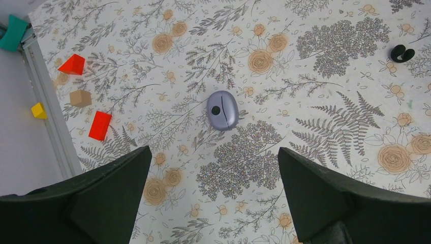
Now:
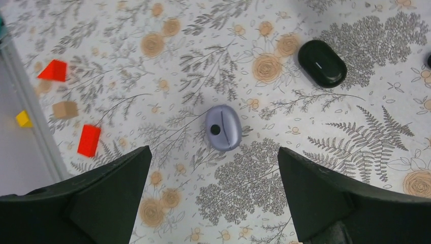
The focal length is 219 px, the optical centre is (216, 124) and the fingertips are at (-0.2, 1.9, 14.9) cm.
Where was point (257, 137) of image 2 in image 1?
[252, 119]
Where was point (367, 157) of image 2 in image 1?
[346, 135]
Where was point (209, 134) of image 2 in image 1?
[210, 115]
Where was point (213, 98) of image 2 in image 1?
[214, 87]
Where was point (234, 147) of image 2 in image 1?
[231, 127]
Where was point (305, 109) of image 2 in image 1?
[293, 95]
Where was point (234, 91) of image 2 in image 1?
[232, 80]
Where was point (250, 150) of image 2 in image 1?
[246, 131]
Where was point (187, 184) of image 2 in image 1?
[189, 163]
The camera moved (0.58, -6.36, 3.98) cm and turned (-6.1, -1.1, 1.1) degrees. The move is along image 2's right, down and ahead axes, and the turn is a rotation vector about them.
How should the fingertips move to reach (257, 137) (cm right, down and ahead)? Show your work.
In image 1: (252, 119)
Lens distortion: small
With the camera's turn undone = (252, 119) rotated by (6.1, 1.1, -1.1) degrees = (256, 95)
Shift in y = 95 − 137 = -42 px
Pixels from centre = 95 − 124 = -29 px
Depth = (focal length × move down − pixels from centre × move ahead) / shift = (219 × (-6.36) − (-29) × 3.98) / (-42) = (-1392.84 − (-115.42)) / (-42) = -1277.42 / (-42) = 30.4 cm
Right of the camera = (x − centre x) × depth / focal length = (257 − 216) × 30.4 / 219 = 5.7 cm
Down from the camera = (y − centre y) × depth / focal length = (137 − 124) × 30.4 / 219 = 1.8 cm
Offset = (right, down, depth) − fingertips = (5.7, 1.8, 30.4) − (-0.2, 1.9, 14.9) = (5.9, -0.1, 15.5) cm
Between the fingers? no
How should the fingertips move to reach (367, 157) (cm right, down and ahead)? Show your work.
In image 1: (346, 135)
Lens distortion: small
With the camera's turn undone = (346, 135) rotated by (6.1, 1.1, -1.1) degrees = (352, 109)
Shift in y = 109 − 157 = -48 px
Pixels from centre = 109 − 124 = -15 px
Depth = (focal length × move down − pixels from centre × move ahead) / shift = (219 × (-6.36) − (-15) × 3.98) / (-48) = (-1392.84 − (-59.7)) / (-48) = -1333.14 / (-48) = 27.8 cm
Right of the camera ≈ 19.4 cm
Down from the camera ≈ 4.3 cm
Offset = (right, down, depth) − fingertips = (19.4, 4.3, 27.8) − (-0.2, 1.9, 14.9) = (19.6, 2.4, 12.9) cm
Between the fingers? no
